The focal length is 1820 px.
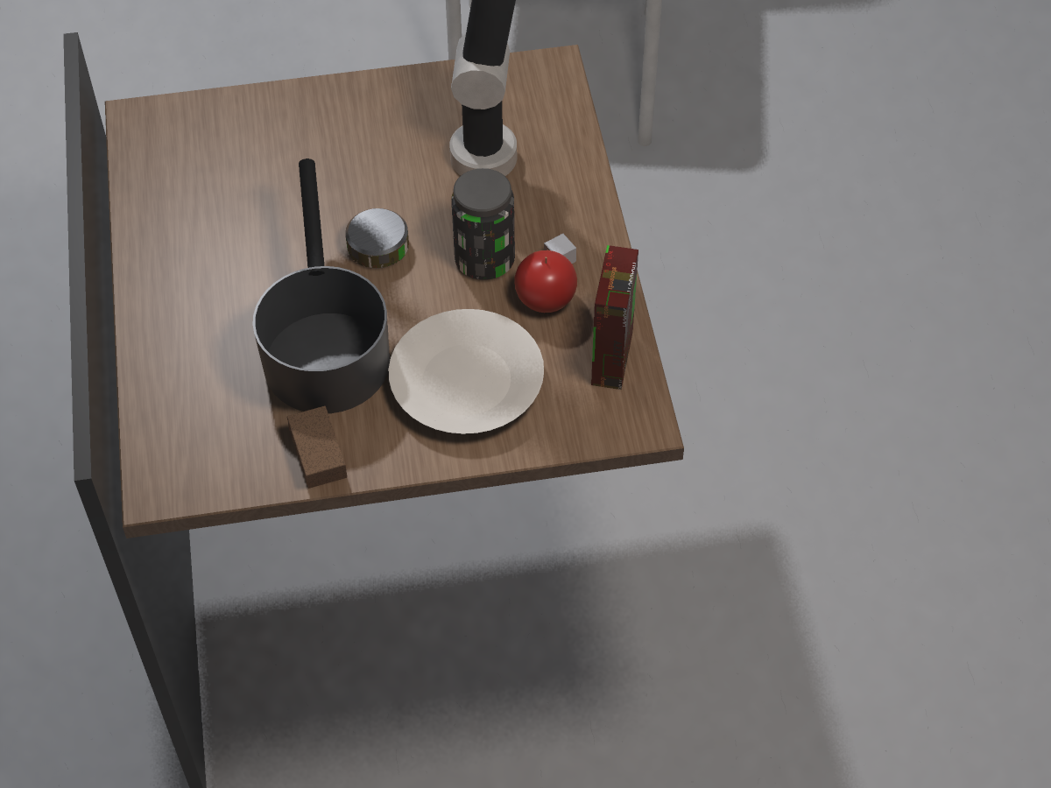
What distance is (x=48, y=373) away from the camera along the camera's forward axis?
3364 millimetres

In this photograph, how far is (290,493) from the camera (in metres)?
2.258

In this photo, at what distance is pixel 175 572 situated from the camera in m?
2.863

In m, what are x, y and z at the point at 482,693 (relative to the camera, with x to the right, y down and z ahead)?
(-0.071, 0.492, 2.976)

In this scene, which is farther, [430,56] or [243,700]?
[430,56]

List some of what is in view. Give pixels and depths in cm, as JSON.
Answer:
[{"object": "can", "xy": [377, 238], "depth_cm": 245.6}, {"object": "box", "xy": [614, 317], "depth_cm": 223.0}]

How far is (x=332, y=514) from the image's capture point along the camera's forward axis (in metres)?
3.181

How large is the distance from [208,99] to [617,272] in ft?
2.520

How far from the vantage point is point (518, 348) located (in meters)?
2.372

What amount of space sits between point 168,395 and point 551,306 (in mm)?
510

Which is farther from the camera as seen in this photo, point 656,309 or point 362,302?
point 656,309

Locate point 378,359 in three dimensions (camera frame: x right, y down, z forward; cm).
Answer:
(-18.6, -4.4, 230.6)

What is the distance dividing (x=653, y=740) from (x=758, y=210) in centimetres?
116.5

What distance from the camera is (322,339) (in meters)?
2.395

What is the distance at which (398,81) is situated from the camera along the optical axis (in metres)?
2.681

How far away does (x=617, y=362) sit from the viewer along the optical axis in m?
2.303

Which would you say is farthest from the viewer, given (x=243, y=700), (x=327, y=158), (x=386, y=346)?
(x=243, y=700)

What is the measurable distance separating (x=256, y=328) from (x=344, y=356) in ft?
0.438
